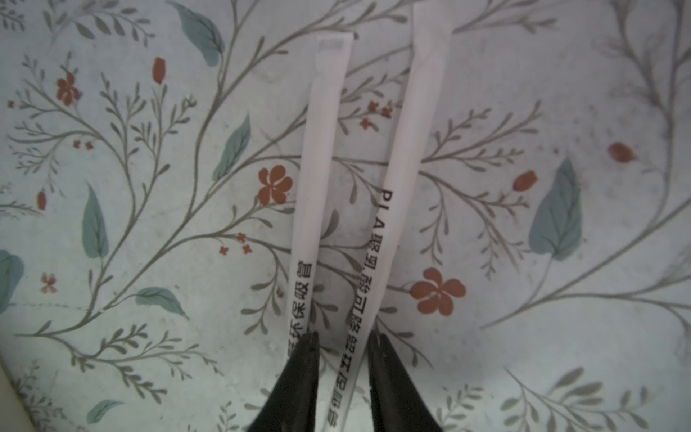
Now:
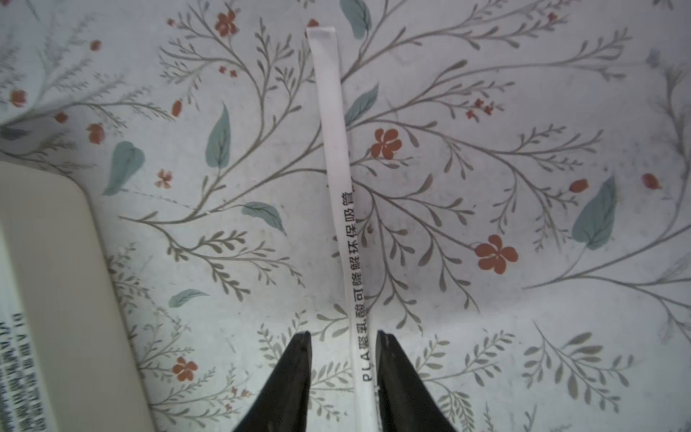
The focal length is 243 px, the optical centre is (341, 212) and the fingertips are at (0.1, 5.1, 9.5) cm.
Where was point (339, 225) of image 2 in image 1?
[244, 295]
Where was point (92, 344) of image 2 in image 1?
out of view
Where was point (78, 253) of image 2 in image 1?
out of view
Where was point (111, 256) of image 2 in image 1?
[17, 379]
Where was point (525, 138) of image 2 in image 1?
[442, 136]
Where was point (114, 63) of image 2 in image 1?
out of view
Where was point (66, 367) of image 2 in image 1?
out of view
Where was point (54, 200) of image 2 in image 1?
out of view
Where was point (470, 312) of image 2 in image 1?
[422, 369]
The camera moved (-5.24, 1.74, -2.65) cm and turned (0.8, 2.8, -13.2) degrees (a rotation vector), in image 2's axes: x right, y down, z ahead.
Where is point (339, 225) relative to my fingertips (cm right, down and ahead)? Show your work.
Same point in image 1: (244, 295)
Lens distortion: small
Corrected for the turn = (244, 295) rotated by (-0.8, -2.8, 13.2) degrees = (212, 274)
Parallax in x = 212 − 339 = -127 px
Pixels from centre = 212 − 341 = -129 px
Depth = (focal length × move right − pixels from centre × move ahead) ÷ parallax = (243 × (-5.24) − (-129) × (-2.65)) ÷ (-127) = (-1273.32 − 341.85) ÷ (-127) = -1615.17 ÷ (-127) = 12.7 cm
Right of the camera = (x − centre x) × depth ÷ focal length = (339 − 341) × 12.7 ÷ 243 = -0.1 cm
Down from the camera = (y − centre y) × depth ÷ focal length = (225 − 212) × 12.7 ÷ 243 = 0.7 cm
From the fingertips = (right, down, depth) − fingertips = (-0.1, 0.7, 12.7) − (0.1, 5.1, 9.5) = (-0.2, -4.4, 3.2) cm
Between the fingers? no
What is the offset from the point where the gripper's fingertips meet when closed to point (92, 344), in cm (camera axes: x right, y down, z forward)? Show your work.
Same point in image 1: out of view, so can't triangulate
Estimated depth ≈ 12.7 cm
Right of the camera ≈ -13.1 cm
Down from the camera ≈ 6.5 cm
From the fingertips = (right, down, depth) − fingertips = (-13.1, 6.5, 12.7) − (0.1, 5.1, 9.5) = (-13.2, 1.4, 3.2) cm
Between the fingers? no
